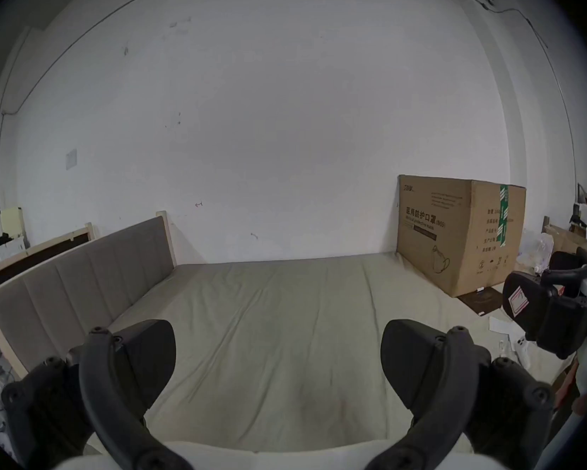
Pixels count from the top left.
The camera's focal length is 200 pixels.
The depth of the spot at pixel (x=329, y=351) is 52cm.
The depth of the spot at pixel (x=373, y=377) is 42cm.
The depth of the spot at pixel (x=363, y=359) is 48cm.
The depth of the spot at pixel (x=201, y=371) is 44cm.
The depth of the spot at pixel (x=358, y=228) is 120cm.
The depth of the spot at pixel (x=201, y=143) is 104cm.
